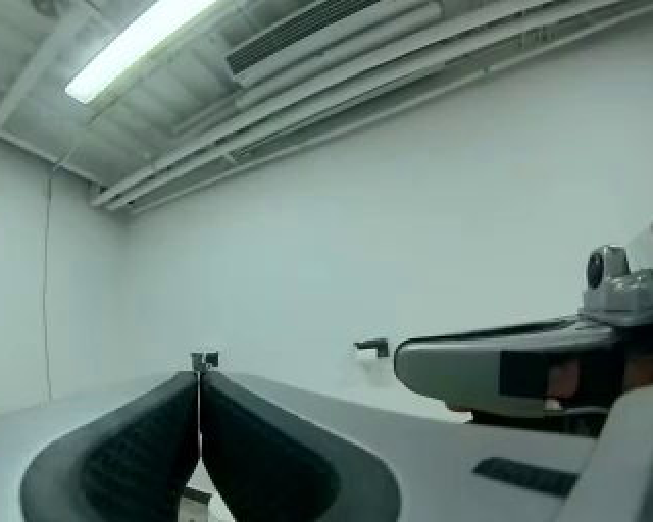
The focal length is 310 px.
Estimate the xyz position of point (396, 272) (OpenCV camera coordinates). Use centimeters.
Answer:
(45.2, 7.3, 209.9)

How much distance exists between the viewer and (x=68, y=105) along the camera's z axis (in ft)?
5.691

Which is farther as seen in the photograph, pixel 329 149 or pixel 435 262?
pixel 329 149

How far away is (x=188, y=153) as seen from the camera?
2.244 meters

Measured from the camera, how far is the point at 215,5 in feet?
4.718

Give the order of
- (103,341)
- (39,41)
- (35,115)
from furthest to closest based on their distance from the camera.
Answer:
(103,341), (35,115), (39,41)

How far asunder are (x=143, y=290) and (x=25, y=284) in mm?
1168

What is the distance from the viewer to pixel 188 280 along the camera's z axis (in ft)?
8.413

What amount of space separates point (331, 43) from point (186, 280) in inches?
87.86

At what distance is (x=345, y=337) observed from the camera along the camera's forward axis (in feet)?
6.870

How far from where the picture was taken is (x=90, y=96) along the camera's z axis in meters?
1.455

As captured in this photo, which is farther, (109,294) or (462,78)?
(109,294)

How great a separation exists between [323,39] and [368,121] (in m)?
0.730

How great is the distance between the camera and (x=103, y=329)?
8.351ft

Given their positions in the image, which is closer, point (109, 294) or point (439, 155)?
point (439, 155)

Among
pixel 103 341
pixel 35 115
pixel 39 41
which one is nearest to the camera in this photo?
pixel 39 41

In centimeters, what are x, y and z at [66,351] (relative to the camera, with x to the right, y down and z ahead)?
(-229.0, 94.4, 211.6)

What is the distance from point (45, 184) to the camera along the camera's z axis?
6.898ft

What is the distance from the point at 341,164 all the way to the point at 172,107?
1504 millimetres

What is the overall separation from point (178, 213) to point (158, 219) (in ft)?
1.001

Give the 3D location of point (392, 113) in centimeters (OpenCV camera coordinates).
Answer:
(54.5, -107.2, 226.4)

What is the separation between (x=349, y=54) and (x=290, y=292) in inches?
66.62

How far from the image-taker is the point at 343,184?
2.337 metres
